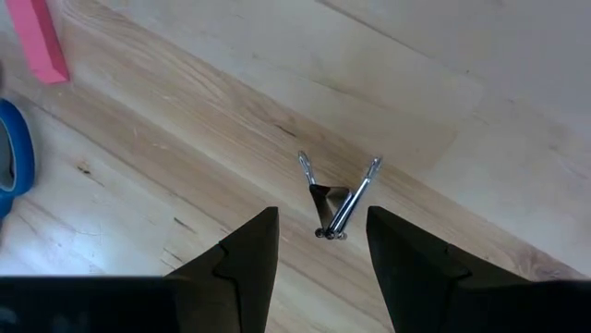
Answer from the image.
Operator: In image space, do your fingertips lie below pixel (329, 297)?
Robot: No.
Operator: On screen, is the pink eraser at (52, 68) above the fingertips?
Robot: Yes.
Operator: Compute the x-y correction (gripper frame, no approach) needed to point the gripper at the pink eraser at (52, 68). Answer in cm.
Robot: Left 14.6 cm and up 5.2 cm.
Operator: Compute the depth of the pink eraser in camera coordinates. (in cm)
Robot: About 16.4 cm.
